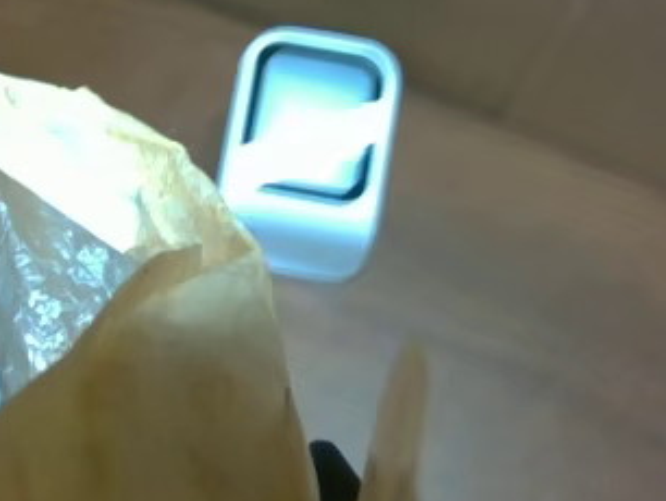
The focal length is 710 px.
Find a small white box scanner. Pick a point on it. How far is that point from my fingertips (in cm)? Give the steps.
Where the fingertips would meet: at (229, 479), depth ~ 9.5 cm
Small white box scanner: at (316, 94), depth ~ 38.5 cm
Forward = object depth - fingertip depth = 38.5 - 9.5 = 29.0 cm
Right of the fingertips ~ 4.7 cm
Down from the fingertips ~ -10.3 cm
Straight-line distance = sqrt(forward**2 + right**2 + down**2) = sqrt(29.0**2 + 4.7**2 + (-10.3)**2) = 31.1 cm
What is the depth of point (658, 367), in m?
0.412
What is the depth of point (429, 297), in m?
0.427
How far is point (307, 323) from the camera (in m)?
0.418
